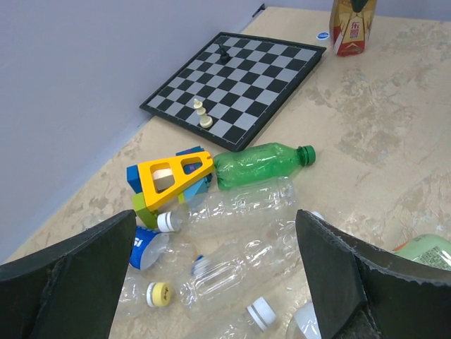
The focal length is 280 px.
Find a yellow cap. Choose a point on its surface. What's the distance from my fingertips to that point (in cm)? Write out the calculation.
Where the fingertips would meet: pixel (214, 217), depth ≈ 14.8 cm
Yellow cap: pixel (158, 293), depth ≈ 35.4 cm
Forward = object depth - fingertip depth = 35.4 - 14.8 = 20.6 cm
Right of the fingertips ≈ -8.4 cm
Down from the fingertips ≈ 13.3 cm
Total distance = √(forward² + right² + down²) = √(20.6² + (-8.4)² + 13.3²) = 25.9 cm
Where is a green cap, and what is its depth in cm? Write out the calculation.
Pixel: (306, 153)
Edge pixels: (304, 146), (309, 165)
Span in pixels = √((309 - 304)² + (165 - 146)²) = 20 px
True span ≈ 3.1 cm
Distance from the camera = focal length × true span / span in pixels = 280 × 3.1 / 20 = 43.4 cm
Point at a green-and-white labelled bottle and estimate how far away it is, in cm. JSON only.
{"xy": [426, 248], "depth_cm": 26.9}
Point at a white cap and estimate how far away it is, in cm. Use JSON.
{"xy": [167, 222], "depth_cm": 41.6}
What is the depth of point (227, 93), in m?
0.582
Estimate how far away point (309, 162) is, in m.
0.436
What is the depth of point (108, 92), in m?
0.589
